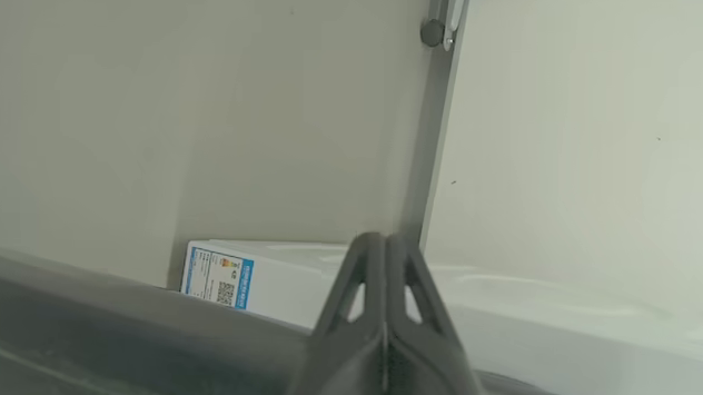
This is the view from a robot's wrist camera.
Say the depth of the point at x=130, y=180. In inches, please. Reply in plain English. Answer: Roughly 22.6 in from the viewpoint.
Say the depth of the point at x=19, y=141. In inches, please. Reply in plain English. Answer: Roughly 18.7 in from the viewpoint.
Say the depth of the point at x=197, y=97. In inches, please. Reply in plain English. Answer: Roughly 24.8 in from the viewpoint.
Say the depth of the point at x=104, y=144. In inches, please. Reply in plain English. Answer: Roughly 21.3 in from the viewpoint.
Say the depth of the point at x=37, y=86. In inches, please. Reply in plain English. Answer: Roughly 18.9 in from the viewpoint.
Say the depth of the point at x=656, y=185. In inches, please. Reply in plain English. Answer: Roughly 33.5 in from the viewpoint.
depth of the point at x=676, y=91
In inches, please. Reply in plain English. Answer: The camera is 33.3 in from the point at x=676, y=91.
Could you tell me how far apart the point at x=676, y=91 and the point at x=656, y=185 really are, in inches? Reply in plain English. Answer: The distance is about 6.2 in.
